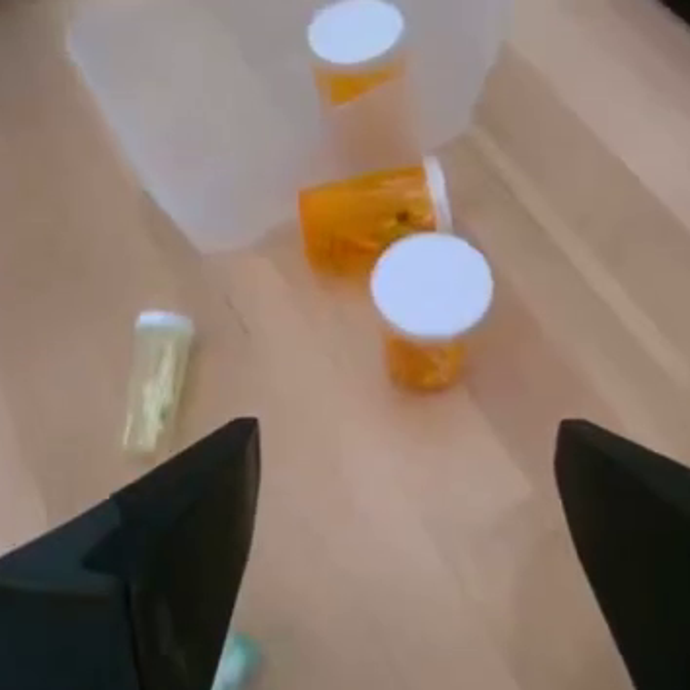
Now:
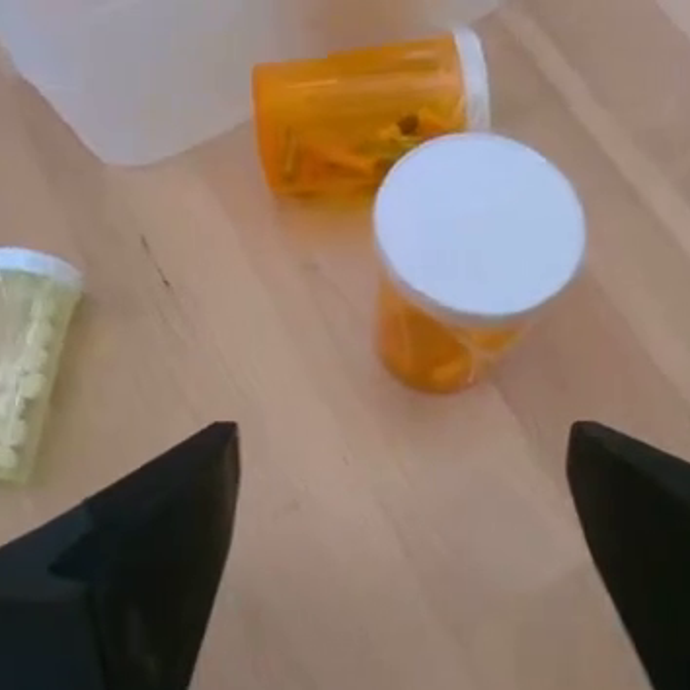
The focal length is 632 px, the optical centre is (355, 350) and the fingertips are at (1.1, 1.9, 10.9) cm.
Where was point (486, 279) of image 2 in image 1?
[436, 317]
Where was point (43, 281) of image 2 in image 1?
[172, 332]
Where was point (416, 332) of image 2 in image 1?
[403, 352]
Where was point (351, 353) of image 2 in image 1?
[369, 370]
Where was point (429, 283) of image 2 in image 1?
[405, 321]
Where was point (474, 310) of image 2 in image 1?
[431, 335]
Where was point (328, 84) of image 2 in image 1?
[348, 198]
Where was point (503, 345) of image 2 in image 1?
[455, 357]
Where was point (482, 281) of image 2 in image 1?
[434, 318]
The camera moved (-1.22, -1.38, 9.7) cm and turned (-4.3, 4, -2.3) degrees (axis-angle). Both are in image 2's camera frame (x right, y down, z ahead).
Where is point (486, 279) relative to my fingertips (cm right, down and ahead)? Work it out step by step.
Match in image 1: (436, 317)
Lens distortion: small
Without the rotation = (436, 317) rotated by (4.3, -4, 2.3) degrees = (394, 272)
Parallax in x = 394 - 486 = -92 px
Pixels from centre = 394 - 355 = 39 px
Depth = (focal length * move right - pixels from centre * move ahead) / parallax = (632 * (-1.22) - 39 * 9.7) / (-92) = (-771.04 - 378.3) / (-92) = -1149.34 / (-92) = 12.5 cm
Right of the camera = (x - centre x) * depth / focal length = (486 - 355) * 12.5 / 632 = 2.6 cm
Down from the camera = (y - centre y) * depth / focal length = (279 - 350) * 12.5 / 632 = -1.4 cm
From the fingertips = (right, down, depth) - fingertips = (2.6, -1.4, 12.5) - (1.1, 1.9, 10.9) = (1.5, -3.3, 1.6) cm
Between the fingers? no
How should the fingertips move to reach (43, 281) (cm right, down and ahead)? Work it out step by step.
Match in image 1: (172, 332)
Lens distortion: small
Without the rotation = (172, 332) rotated by (4.3, -4, 2.3) degrees = (124, 275)
Parallax in x = 124 - 43 = 81 px
Pixels from centre = 124 - 355 = -231 px
Depth = (focal length * move right - pixels from centre * move ahead) / parallax = (632 * (-1.22) - (-231) * 9.7) / 81 = (-771.04 - (-2240.7)) / 81 = 1469.66 / 81 = 18.1 cm
Right of the camera = (x - centre x) * depth / focal length = (43 - 355) * 18.1 / 632 = -8.9 cm
Down from the camera = (y - centre y) * depth / focal length = (281 - 350) * 18.1 / 632 = -2.0 cm
From the fingertips = (right, down, depth) - fingertips = (-8.9, -2.0, 18.1) - (1.1, 1.9, 10.9) = (-10.0, -3.9, 7.2) cm
Between the fingers? no
